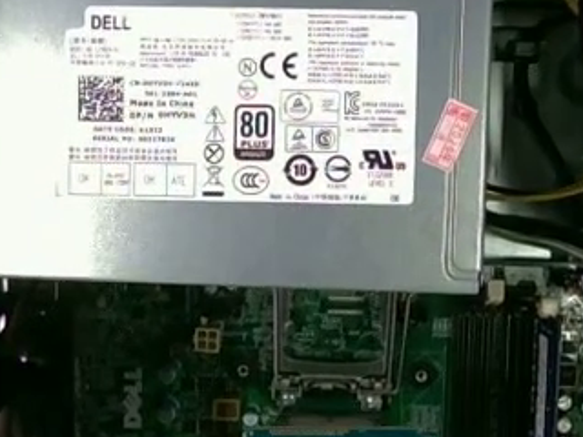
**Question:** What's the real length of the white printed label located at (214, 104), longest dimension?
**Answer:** 3.0 in

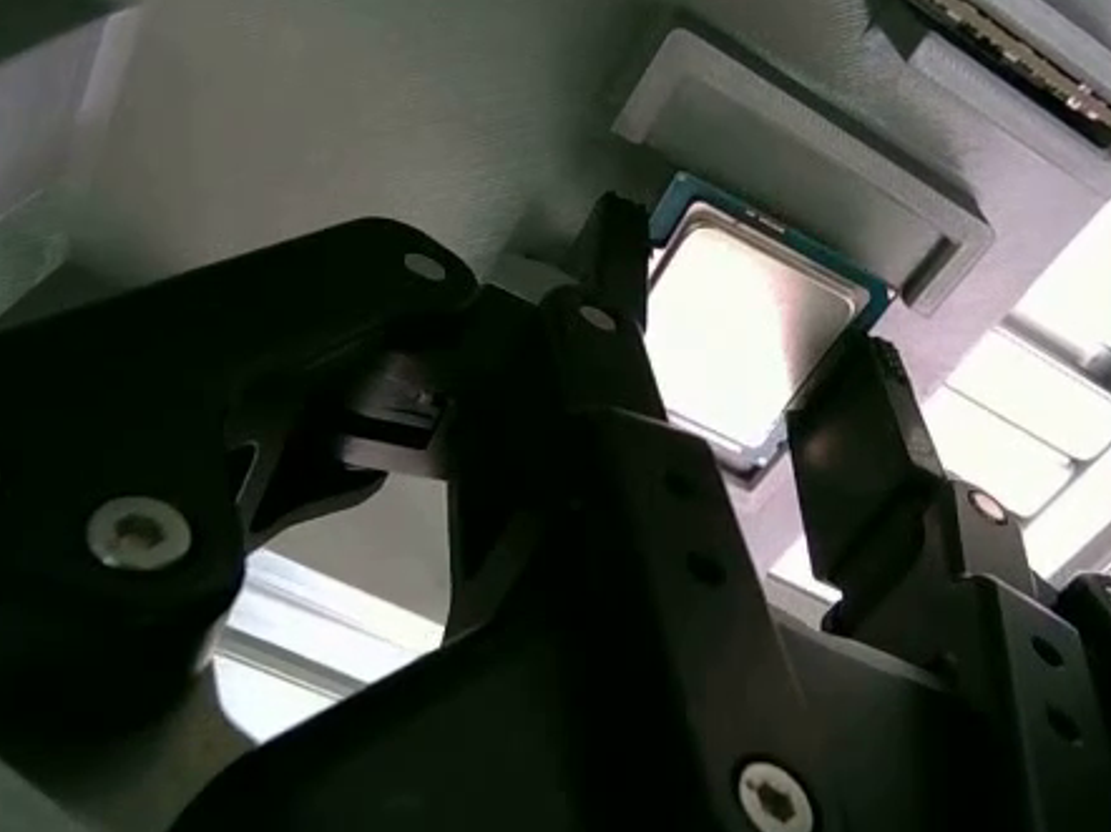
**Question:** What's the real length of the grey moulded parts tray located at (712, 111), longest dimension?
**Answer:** 2.2 in

